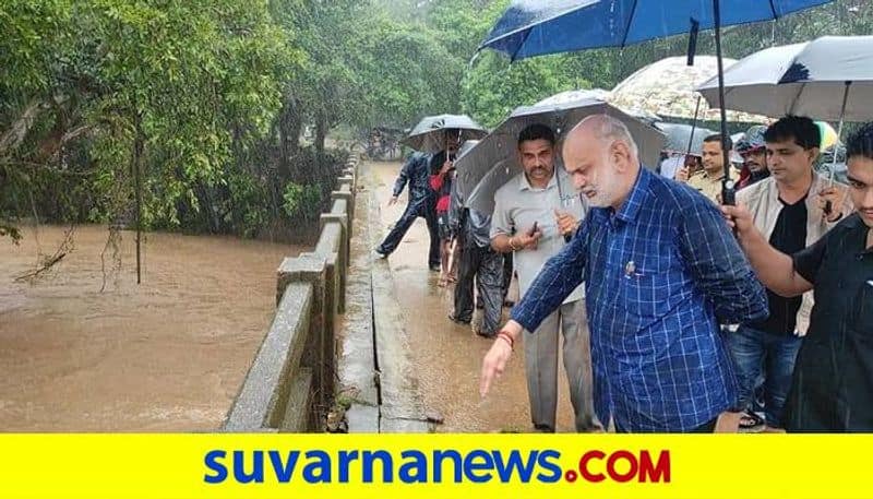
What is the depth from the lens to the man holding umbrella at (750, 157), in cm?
486.3
